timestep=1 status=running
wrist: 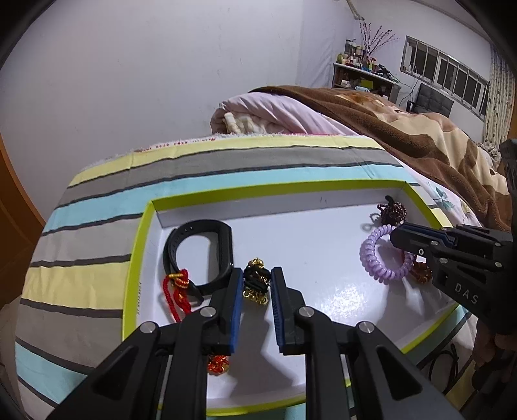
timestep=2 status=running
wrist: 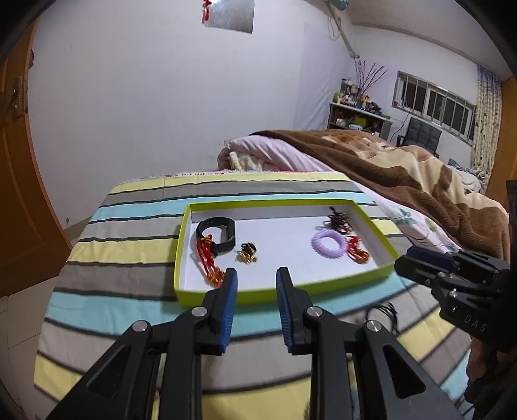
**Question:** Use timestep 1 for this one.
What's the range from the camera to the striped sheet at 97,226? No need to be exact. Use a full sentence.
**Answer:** As far as I can tell, the striped sheet at 97,226 is 17 centimeters from the camera.

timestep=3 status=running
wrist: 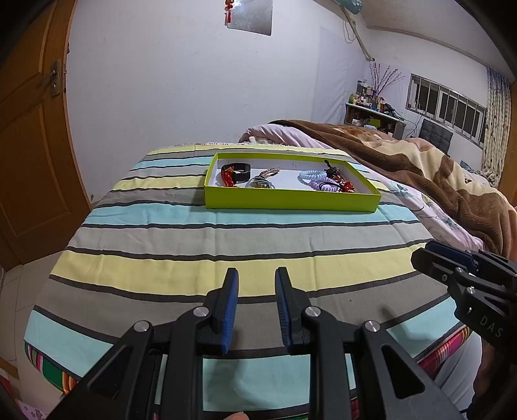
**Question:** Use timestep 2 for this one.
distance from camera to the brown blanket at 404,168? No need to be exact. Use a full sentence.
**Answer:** The distance between the lens and the brown blanket at 404,168 is 60 centimeters.

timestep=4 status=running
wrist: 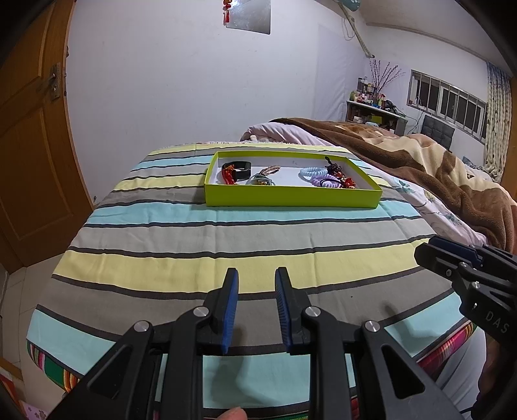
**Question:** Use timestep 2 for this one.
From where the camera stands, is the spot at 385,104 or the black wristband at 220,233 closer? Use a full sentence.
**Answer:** Of the spot at 385,104 and the black wristband at 220,233, the shallower in depth is the black wristband at 220,233.

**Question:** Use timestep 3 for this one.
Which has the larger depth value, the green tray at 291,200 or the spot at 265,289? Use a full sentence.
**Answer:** Comparing the green tray at 291,200 with the spot at 265,289, the object at greater depth is the green tray at 291,200.

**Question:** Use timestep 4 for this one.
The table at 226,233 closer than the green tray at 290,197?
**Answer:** yep

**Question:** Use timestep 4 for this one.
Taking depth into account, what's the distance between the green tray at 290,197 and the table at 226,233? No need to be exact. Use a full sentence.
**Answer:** A straight line from the green tray at 290,197 to the table at 226,233 would be 10 centimeters long.

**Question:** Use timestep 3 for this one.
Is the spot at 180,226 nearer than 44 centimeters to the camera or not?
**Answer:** yep

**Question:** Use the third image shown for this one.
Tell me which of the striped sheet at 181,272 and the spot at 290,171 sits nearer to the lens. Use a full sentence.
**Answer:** Looking at the striped sheet at 181,272 and the spot at 290,171, the camera sits closer to the striped sheet at 181,272.

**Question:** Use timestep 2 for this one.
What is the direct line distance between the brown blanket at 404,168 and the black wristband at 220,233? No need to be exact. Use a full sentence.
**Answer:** The brown blanket at 404,168 and the black wristband at 220,233 are 75 centimeters apart.

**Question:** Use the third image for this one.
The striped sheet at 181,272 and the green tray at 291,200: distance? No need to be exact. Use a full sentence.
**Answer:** The actual distance between the striped sheet at 181,272 and the green tray at 291,200 is close to 17 centimeters.

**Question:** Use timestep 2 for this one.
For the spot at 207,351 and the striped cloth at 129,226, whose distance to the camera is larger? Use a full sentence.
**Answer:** From the camera's viewpoint, the farther of the spot at 207,351 and the striped cloth at 129,226 is the striped cloth at 129,226.

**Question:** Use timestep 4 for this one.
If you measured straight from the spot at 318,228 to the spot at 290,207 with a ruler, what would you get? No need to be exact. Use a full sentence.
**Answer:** The estimated distance from the spot at 290,207 to the spot at 318,228 is 5 centimeters.

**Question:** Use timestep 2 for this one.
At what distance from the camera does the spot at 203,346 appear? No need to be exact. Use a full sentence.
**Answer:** The distance from the camera to the spot at 203,346 is 6 centimeters.

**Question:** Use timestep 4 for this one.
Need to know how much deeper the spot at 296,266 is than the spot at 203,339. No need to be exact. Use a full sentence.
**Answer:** The camera's distance to the spot at 296,266 is greater than its distance to the spot at 203,339 by 13 centimeters.

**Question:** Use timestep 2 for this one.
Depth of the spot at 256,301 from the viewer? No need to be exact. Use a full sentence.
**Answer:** The camera is separated from the spot at 256,301 by 19 centimeters.

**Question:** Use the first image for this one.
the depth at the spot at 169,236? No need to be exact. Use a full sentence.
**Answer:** The camera sees the spot at 169,236 at a depth of 14 centimeters.

